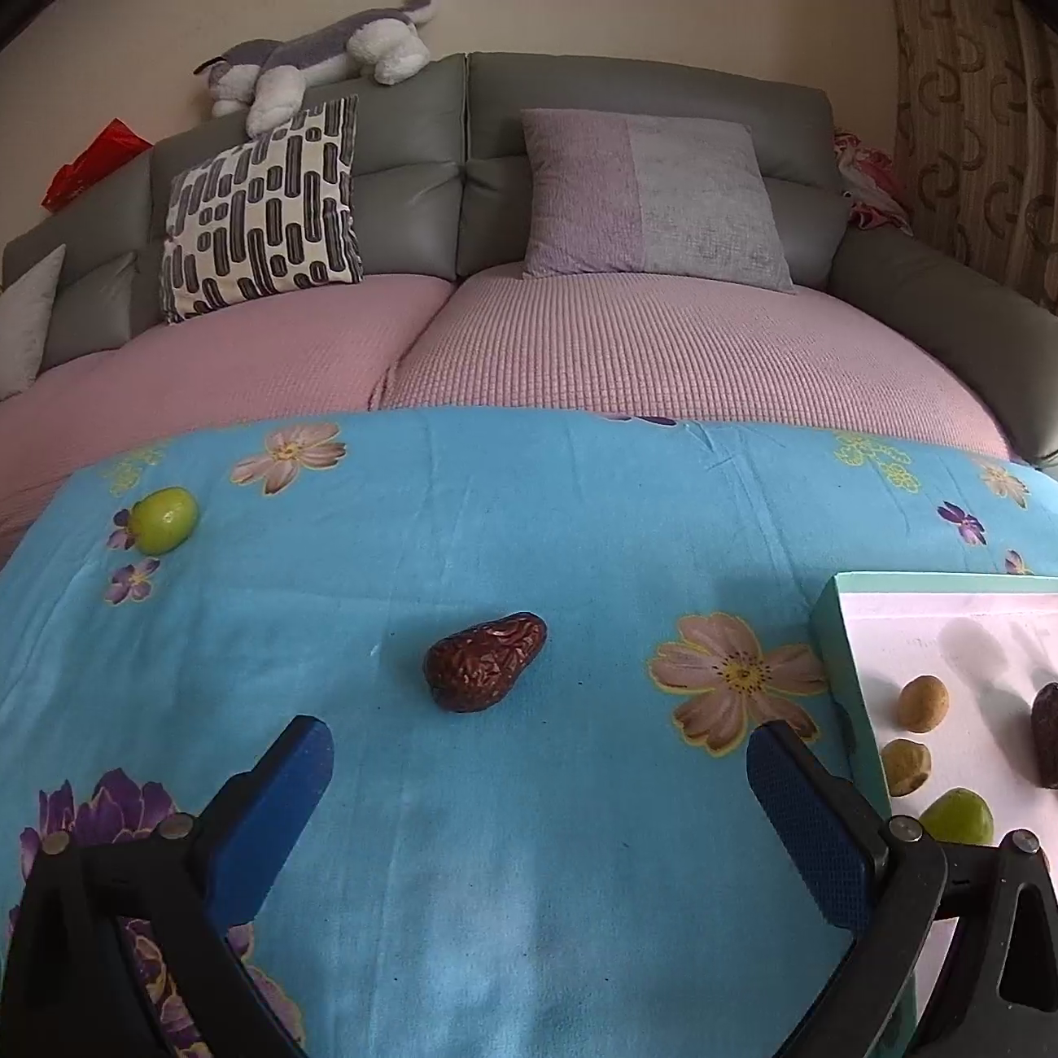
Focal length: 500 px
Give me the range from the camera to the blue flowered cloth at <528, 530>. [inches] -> 10.3 in
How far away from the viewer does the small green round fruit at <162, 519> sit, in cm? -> 24.6 cm
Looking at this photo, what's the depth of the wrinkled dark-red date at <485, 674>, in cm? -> 18.3 cm
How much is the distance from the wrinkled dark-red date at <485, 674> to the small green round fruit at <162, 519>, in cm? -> 23.3 cm
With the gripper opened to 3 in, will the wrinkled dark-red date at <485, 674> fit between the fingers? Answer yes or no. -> yes
